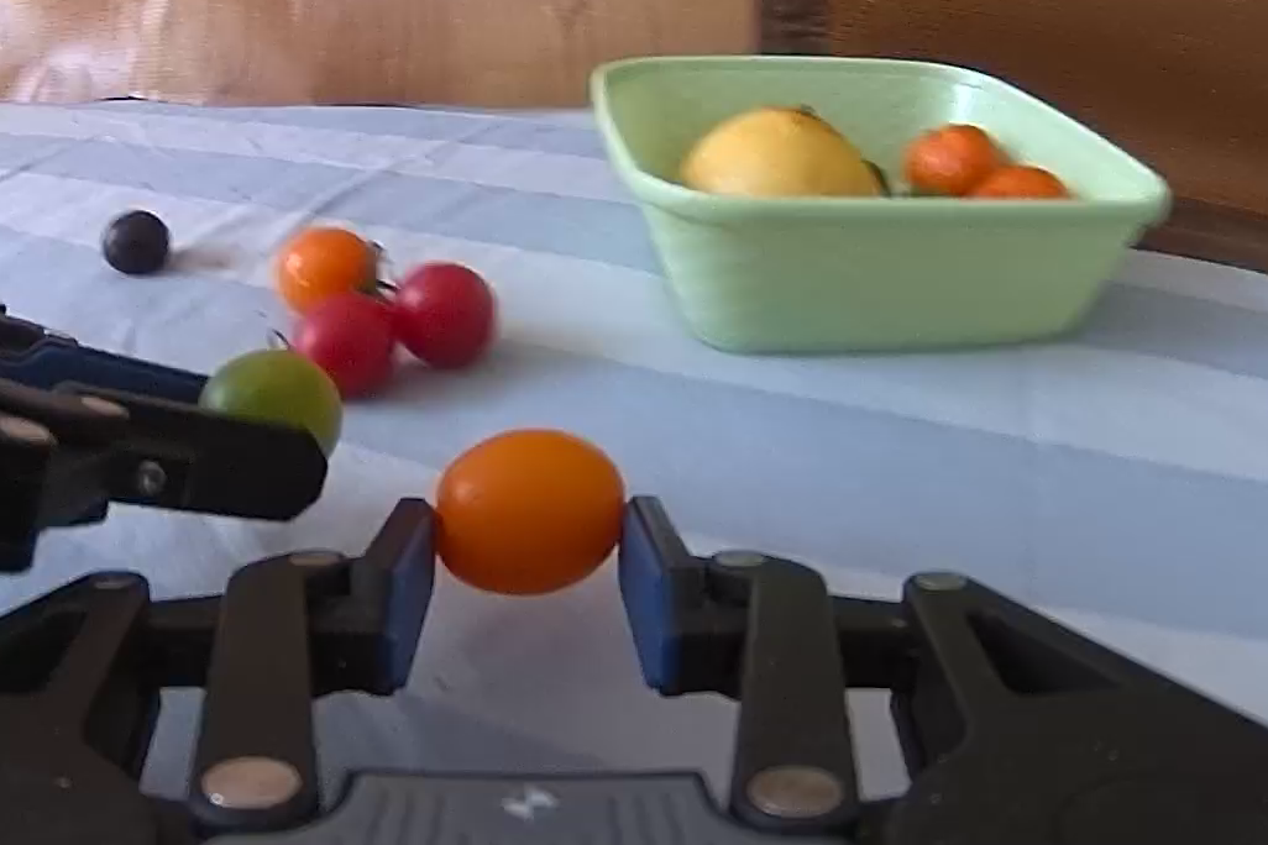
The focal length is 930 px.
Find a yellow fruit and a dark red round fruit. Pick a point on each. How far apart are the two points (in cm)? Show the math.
Yellow fruit: pixel (774, 152), depth ≈ 25.2 cm
Dark red round fruit: pixel (444, 308), depth ≈ 24.9 cm
Offset in the image plane ≈ 10.2 cm
Depth offset = 25.2 - 24.9 = 0.3 cm
Distance = √(offset in the image plane² + depth offset²) = √(10.2² + 0.3²) = 10.2 cm
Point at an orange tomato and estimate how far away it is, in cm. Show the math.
Location: (533, 503)
Opposite edges: (530, 430), (530, 594)
Apparent size = 594 - 430 = 164 px
Physical size ≈ 2.6 cm
Depth = focal length × physical size / apparent size = 930 × 2.6 / 164 = 14.7 cm
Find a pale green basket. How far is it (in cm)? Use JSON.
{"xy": [760, 274], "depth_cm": 24.0}
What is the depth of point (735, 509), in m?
0.20
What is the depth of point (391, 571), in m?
0.11
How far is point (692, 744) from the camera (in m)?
0.15
